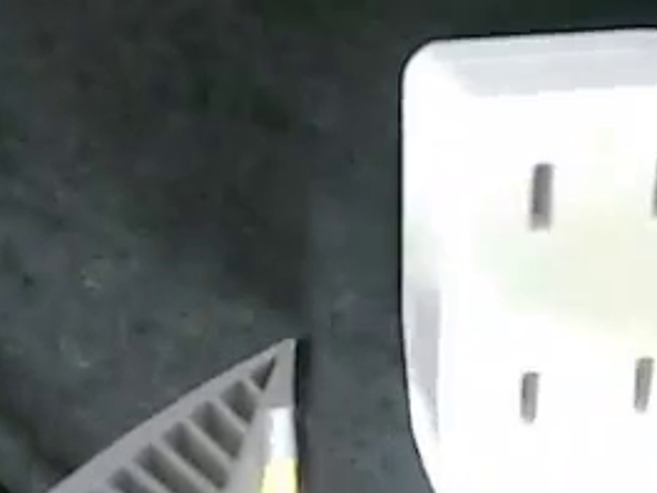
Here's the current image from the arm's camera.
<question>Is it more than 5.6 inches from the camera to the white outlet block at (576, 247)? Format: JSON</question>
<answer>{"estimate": false}</answer>
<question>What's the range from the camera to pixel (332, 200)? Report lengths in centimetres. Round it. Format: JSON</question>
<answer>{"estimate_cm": 14}</answer>
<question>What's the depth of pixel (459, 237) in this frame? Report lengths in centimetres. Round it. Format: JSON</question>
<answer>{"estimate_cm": 11}</answer>
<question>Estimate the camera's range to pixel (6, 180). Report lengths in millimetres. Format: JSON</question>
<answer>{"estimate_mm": 139}</answer>
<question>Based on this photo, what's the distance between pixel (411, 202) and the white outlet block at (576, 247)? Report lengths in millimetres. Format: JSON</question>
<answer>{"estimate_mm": 23}</answer>
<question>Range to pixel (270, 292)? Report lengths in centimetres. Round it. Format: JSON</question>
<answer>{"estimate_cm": 14}</answer>
